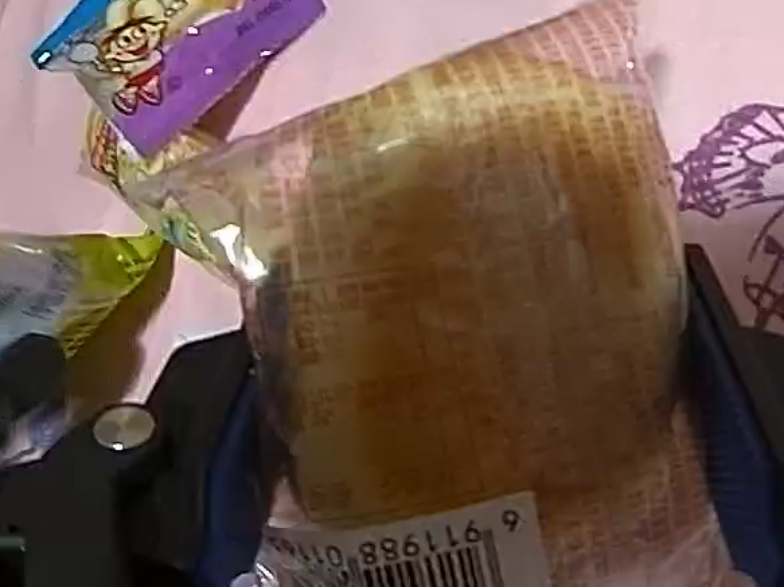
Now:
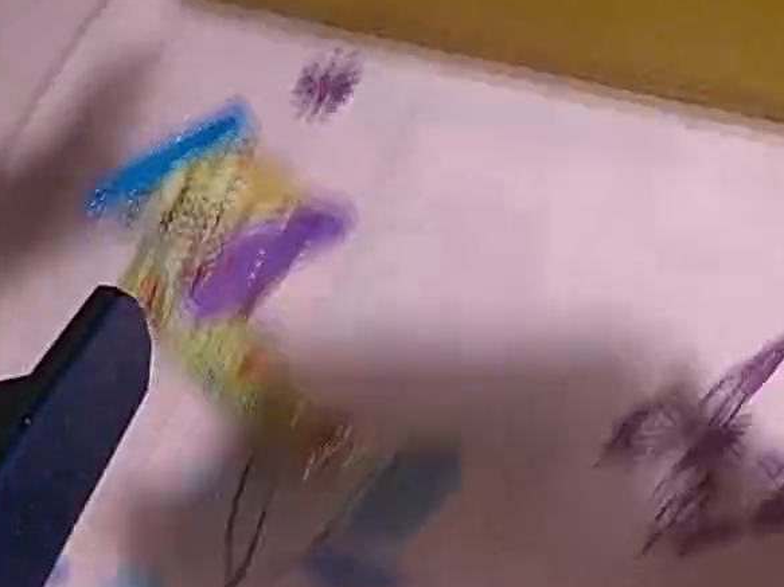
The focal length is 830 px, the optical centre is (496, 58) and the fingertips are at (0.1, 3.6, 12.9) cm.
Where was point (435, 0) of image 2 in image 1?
out of view
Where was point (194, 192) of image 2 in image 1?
[136, 16]
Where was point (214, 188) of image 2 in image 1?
[157, 6]
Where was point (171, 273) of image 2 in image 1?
[114, 106]
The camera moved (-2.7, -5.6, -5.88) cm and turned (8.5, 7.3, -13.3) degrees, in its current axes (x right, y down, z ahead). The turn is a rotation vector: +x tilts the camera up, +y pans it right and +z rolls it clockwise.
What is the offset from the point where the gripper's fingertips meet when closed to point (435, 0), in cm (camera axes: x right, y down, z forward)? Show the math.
Match in image 1: out of view, so can't triangulate
Depth by eye ≈ 27.9 cm
Right of the camera = (x - centre x) · depth / focal length = (435 - 496) · 27.9 / 830 = -2.1 cm
Down from the camera = (y - centre y) · depth / focal length = (0 - 58) · 27.9 / 830 = -1.9 cm
From the fingertips = (right, down, depth) - fingertips = (-2.1, -1.9, 27.9) - (0.1, 3.6, 12.9) = (-2.2, -5.5, 15.0) cm
Is that point where the fingertips would close? no
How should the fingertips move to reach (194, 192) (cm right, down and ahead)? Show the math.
Match in image 1: (136, 16)
Lens distortion: significant, but it mostly cancels in the depth
Without the rotation = (136, 16) rotated by (-8.5, -7.3, 13.3) degrees = (11, 40)
Shift in x = 11 - 194 = -183 px
Pixels from centre = 11 - 496 = -485 px
Depth = (focal length · move right - pixels from centre · move ahead) / shift = (830 · (-2.7) - (-485) · (-5.88)) / (-183) = (-2241 - 2851.8) / (-183) = -5092.8 / (-183) = 27.8 cm
Right of the camera ≈ -10.7 cm
Down from the camera ≈ 4.8 cm
From the fingertips = (right, down, depth) - fingertips = (-10.7, 4.8, 27.8) - (0.1, 3.6, 12.9) = (-10.8, 1.2, 14.9) cm
Is that point where the fingertips would close? no
